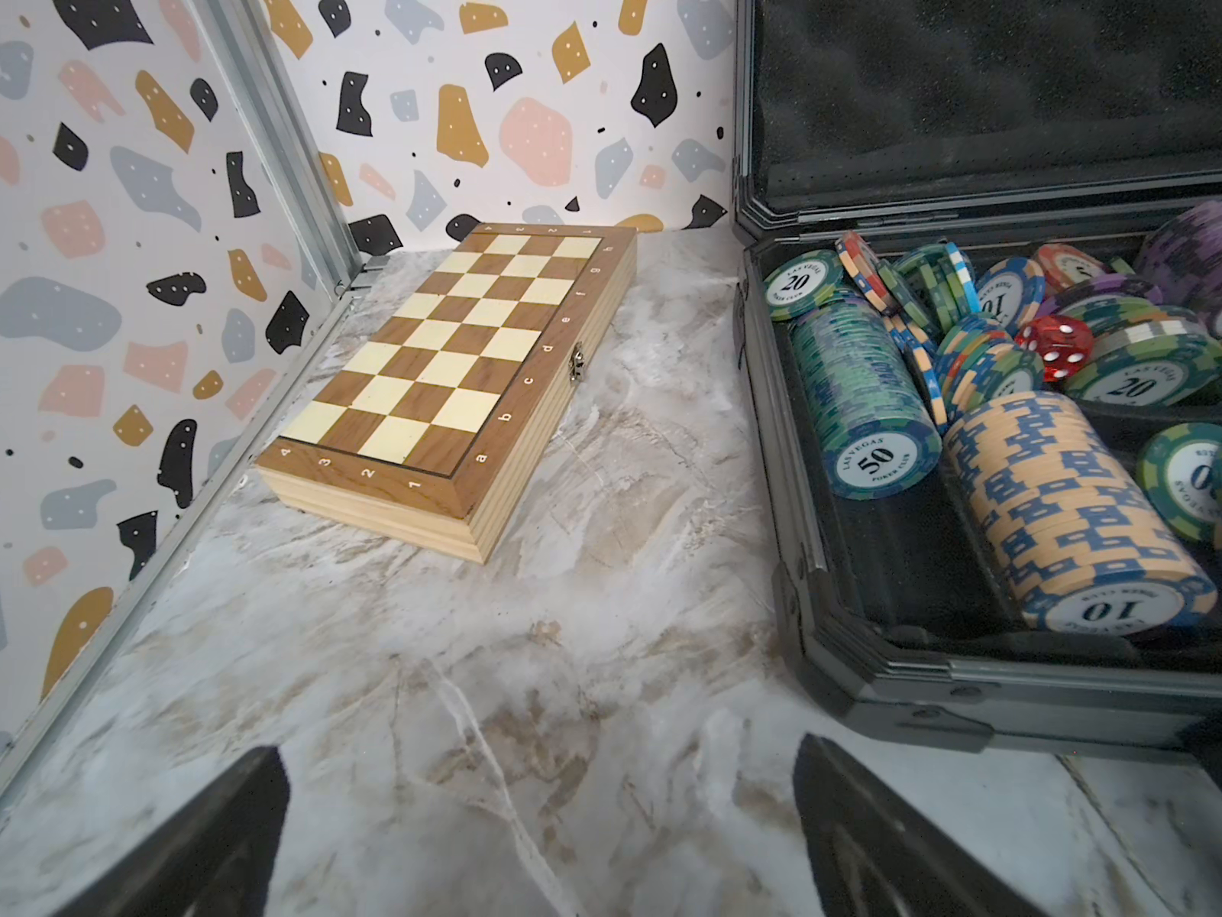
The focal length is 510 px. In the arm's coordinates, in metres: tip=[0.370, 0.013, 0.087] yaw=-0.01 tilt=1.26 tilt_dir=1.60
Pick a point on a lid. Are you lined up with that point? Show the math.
Lid: pixel (913, 106)
Spot straight below the gripper: (578, 864)
Offset right in the image ≈ 0.182 m
Offset up in the image ≈ 0.254 m
Image right, in the arm's axes = (cos(yaw), sin(yaw)) = (cos(-0.01), sin(-0.01)) = (1.000, -0.010)
Image up, in the arm's axes = (-sin(yaw), cos(yaw)) = (0.010, 1.000)
Move = offset right · image right + offset up · image up = 0.182 · (1.000, -0.010) + 0.254 · (0.010, 1.000) = (0.185, 0.252) m
Goal = tip + move = (0.370, 0.013) + (0.185, 0.252) = (0.555, 0.265) m
Length of the move = √(0.185² + 0.252²) = 0.313 m
Lined up (within 0.02 m)? 0.313 ≥ 0.02, so no
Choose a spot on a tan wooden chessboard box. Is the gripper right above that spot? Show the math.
Tan wooden chessboard box: pixel (409, 453)
Spot straight below the gripper: (578, 864)
Offset right in the image ≈ -0.065 m
Offset up in the image ≈ 0.139 m
Image right, in the arm's axes = (cos(yaw), sin(yaw)) = (cos(-0.01), sin(-0.01)) = (1.000, -0.010)
Image up, in the arm's axes = (-sin(yaw), cos(yaw)) = (0.010, 1.000)
Move = offset right · image right + offset up · image up = -0.065 · (1.000, -0.010) + 0.139 · (0.010, 1.000) = (-0.064, 0.140) m
Goal = tip + move = (0.370, 0.013) + (-0.064, 0.140) = (0.306, 0.153) m
Length of the move = √((-0.064)² + 0.140²) = 0.154 m
Lined up (within 0.02 m)? 0.154 ≥ 0.02, so no
